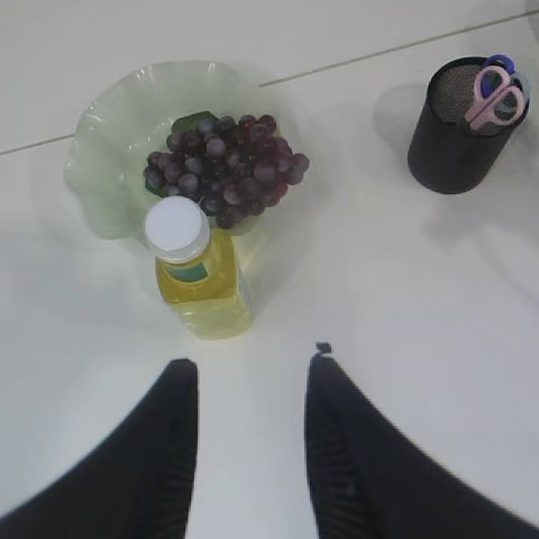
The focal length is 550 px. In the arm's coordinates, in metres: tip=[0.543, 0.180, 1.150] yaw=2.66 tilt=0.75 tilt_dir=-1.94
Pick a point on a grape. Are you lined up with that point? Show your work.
Grape: at (216, 146)
Spot straight below the gripper: (288, 456)
Gap right in the image ≈ -0.059 m
Gap up in the image ≈ 0.266 m
Image right, in the arm's axes = (cos(yaw), sin(yaw)) = (cos(2.66), sin(2.66)) = (-0.886, 0.463)
Image up, in the arm's axes = (-sin(yaw), cos(yaw)) = (-0.463, -0.886)
Move = gap right * image right + gap up * image up = -0.059 * (-0.886, 0.463) + 0.266 * (-0.463, -0.886) = (-0.071, -0.263) m
Goal = tip + move = (0.543, 0.180) + (-0.071, -0.263) = (0.472, -0.083) m
Length of the move = sqrt((-0.071)^2 + (-0.263)^2) = 0.272 m
Lined up (within 0.02 m)? 0.272 >= 0.02, so no
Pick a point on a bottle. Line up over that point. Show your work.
Bottle: at (199, 275)
Spot straight below the gripper: (288, 456)
Gap right in the image ≈ -0.057 m
Gap up in the image ≈ 0.115 m
Image right, in the arm's axes = (cos(yaw), sin(yaw)) = (cos(2.66), sin(2.66)) = (-0.886, 0.463)
Image up, in the arm's axes = (-sin(yaw), cos(yaw)) = (-0.463, -0.886)
Move = gap right * image right + gap up * image up = -0.057 * (-0.886, 0.463) + 0.115 * (-0.463, -0.886) = (-0.003, -0.128) m
Goal = tip + move = (0.543, 0.180) + (-0.003, -0.128) = (0.540, 0.052) m
Length of the move = sqrt((-0.003)^2 + (-0.128)^2) = 0.128 m
Lined up already (within 0.02 m)? 0.128 >= 0.02, so no
